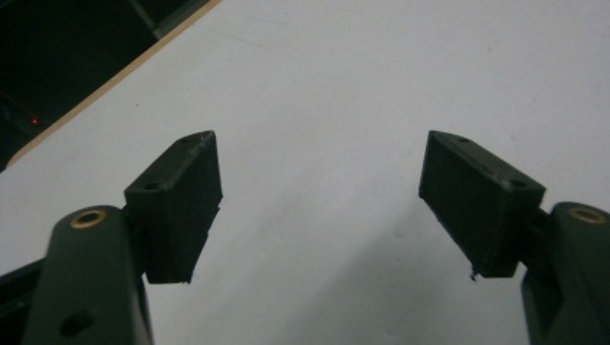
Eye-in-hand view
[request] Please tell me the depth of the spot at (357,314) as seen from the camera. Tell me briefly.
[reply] Somewhere near 11.3 centimetres.
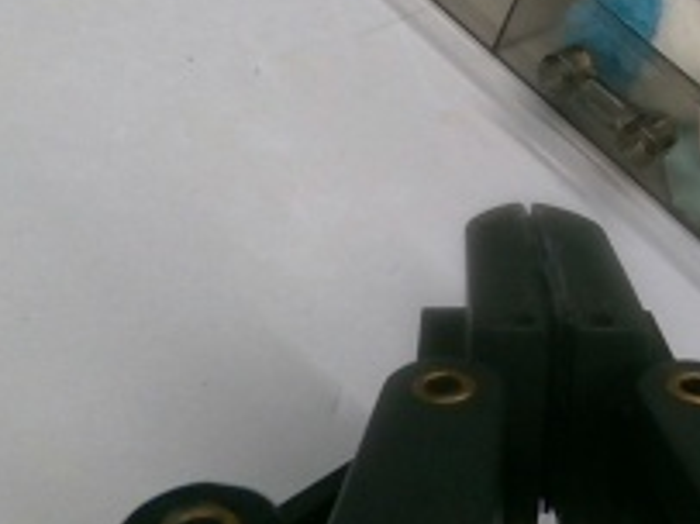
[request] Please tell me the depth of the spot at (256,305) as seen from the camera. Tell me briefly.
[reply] Somewhere near 13.3 centimetres.
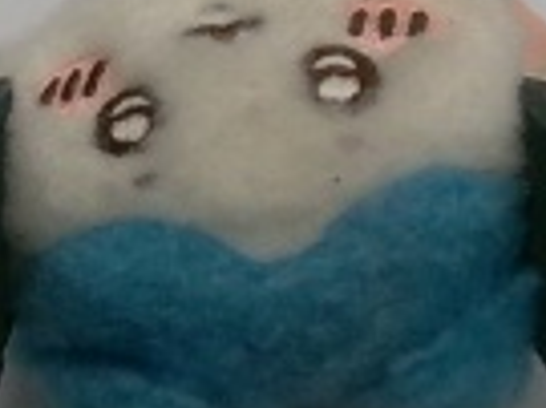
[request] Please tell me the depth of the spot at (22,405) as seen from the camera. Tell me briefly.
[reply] Somewhere near 9.8 centimetres.
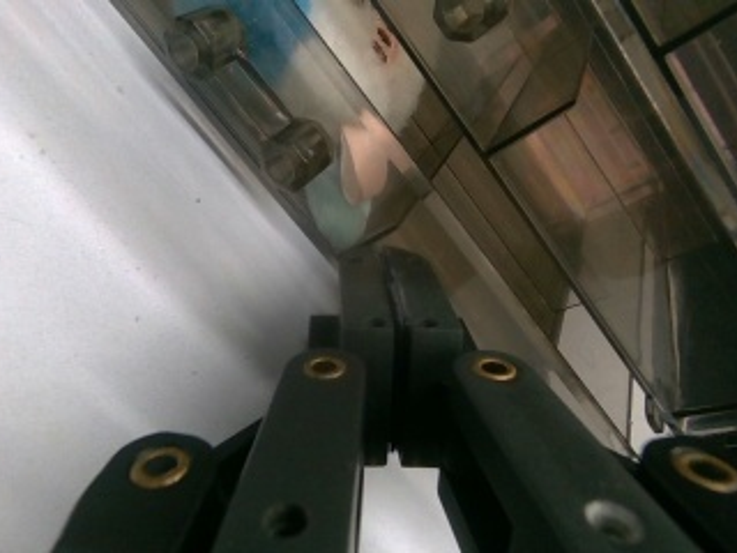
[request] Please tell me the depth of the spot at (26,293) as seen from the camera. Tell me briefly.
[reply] Somewhere near 7.0 centimetres.
